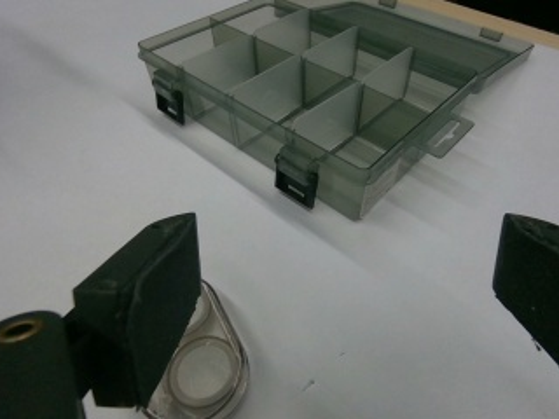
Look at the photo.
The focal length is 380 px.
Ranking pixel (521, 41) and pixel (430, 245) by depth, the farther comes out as pixel (521, 41).
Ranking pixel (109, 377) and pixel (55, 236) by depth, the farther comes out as pixel (55, 236).
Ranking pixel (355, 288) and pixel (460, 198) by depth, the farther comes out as pixel (460, 198).
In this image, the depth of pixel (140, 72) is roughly 33 cm.
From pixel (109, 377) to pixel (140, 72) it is 31 cm.
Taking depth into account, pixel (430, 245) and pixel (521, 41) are 26 cm apart.
